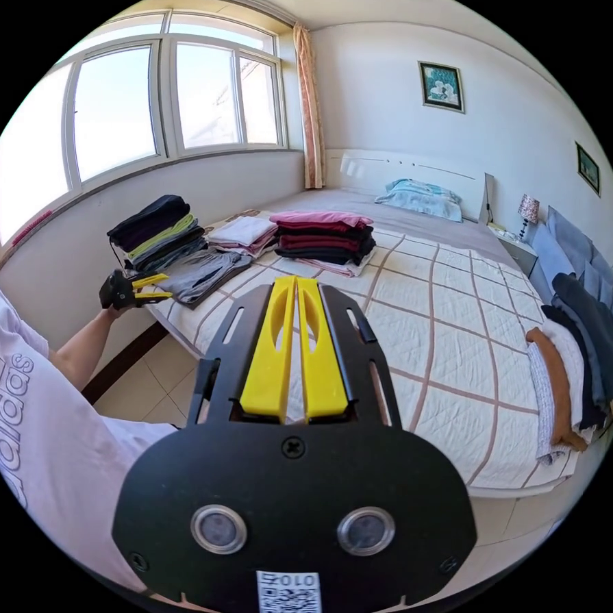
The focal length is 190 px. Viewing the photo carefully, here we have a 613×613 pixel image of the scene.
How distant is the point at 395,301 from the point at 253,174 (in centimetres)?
192.3

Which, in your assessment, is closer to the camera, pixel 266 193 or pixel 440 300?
pixel 440 300

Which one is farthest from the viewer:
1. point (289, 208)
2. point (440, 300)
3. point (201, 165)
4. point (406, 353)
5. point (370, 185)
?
point (370, 185)

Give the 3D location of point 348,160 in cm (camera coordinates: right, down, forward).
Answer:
(61.5, -203.9, 219.8)

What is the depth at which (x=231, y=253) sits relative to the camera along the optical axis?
0.905 meters

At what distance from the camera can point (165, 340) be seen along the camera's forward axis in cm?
148.7

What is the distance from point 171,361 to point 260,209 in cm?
163.3

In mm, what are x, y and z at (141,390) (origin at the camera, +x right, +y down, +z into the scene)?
(-1309, 679, 1091)

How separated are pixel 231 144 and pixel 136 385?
2.517 m

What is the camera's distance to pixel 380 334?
522 mm

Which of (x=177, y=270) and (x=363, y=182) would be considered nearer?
(x=177, y=270)

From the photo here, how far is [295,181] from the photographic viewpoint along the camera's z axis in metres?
2.231

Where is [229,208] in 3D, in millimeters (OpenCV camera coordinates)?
(-732, -941, 1609)

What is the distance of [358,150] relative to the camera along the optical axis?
2.058 meters

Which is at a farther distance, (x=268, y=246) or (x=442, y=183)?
(x=442, y=183)

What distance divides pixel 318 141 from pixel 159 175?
2044 millimetres

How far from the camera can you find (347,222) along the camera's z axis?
64.9cm

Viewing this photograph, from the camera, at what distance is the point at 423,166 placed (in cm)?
177.1

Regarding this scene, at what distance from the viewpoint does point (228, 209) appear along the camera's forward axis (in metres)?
1.597

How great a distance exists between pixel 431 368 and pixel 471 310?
1.208 ft

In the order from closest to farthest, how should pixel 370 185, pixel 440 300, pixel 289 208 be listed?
pixel 440 300
pixel 289 208
pixel 370 185

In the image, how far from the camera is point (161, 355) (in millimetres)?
1358

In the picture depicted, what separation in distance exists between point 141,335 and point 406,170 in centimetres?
346.6
